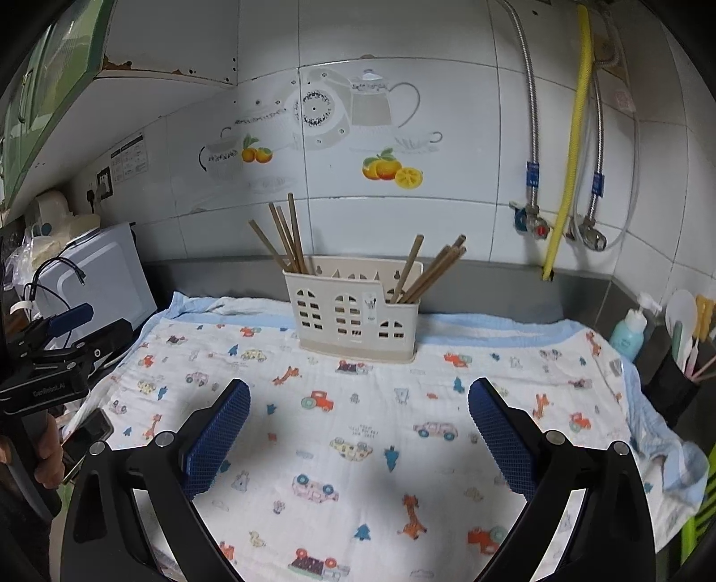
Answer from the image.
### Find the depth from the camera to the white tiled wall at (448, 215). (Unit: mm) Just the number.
438

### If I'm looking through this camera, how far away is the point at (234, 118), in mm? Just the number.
389

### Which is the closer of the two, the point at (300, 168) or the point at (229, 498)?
point at (229, 498)

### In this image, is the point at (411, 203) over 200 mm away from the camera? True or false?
True

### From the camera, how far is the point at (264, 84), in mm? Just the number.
351

